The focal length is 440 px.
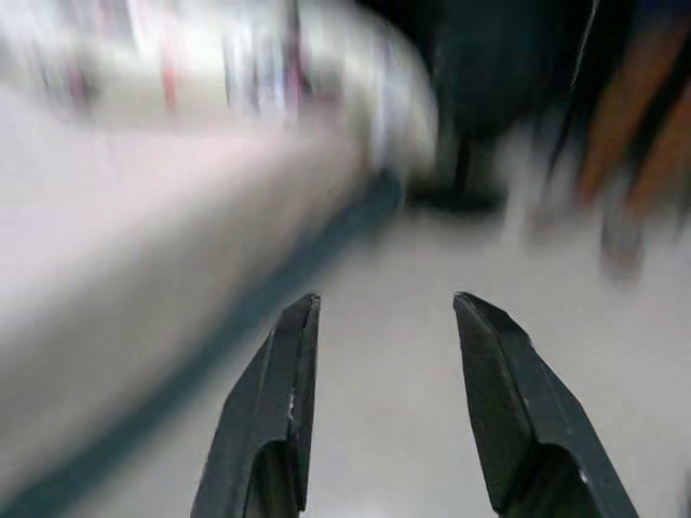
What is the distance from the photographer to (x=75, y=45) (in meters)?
0.931

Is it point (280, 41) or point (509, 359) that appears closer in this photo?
point (509, 359)

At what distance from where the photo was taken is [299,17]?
0.934m

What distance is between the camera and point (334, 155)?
2.942 feet

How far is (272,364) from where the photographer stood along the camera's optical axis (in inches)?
3.09

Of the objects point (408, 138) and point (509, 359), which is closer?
point (509, 359)

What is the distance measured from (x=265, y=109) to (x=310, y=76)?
113 millimetres

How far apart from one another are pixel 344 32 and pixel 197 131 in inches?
14.20

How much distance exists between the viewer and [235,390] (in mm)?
76

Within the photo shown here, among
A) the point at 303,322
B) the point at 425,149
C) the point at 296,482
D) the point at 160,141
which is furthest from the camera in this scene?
the point at 425,149

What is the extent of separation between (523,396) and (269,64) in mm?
909

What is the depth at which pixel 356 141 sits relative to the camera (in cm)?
93.9

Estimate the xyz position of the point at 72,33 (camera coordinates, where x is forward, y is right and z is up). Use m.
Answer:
(0.962, -0.595, 0.485)

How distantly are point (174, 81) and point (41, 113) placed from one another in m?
0.273

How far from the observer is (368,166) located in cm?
102.4

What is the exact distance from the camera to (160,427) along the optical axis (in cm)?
85.6

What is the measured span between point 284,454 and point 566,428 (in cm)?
4.4

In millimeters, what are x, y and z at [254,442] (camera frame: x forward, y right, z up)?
(65, -13, -28)

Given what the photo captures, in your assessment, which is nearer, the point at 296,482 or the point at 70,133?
the point at 296,482

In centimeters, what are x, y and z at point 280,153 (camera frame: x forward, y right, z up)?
(80.8, -11.7, 18.5)

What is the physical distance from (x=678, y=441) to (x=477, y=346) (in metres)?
1.069

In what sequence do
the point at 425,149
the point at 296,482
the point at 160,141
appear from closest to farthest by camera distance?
1. the point at 296,482
2. the point at 160,141
3. the point at 425,149

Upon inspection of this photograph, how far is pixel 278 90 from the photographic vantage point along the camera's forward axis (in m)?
0.867
